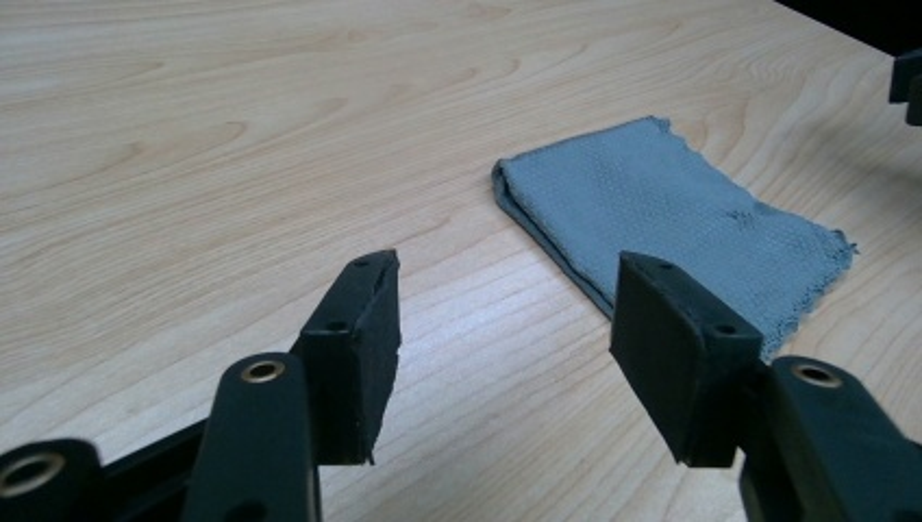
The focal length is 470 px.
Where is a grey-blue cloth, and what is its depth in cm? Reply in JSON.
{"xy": [612, 190], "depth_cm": 22.3}
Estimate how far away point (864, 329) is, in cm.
19.1
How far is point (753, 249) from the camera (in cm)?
21.1
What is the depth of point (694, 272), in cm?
19.7
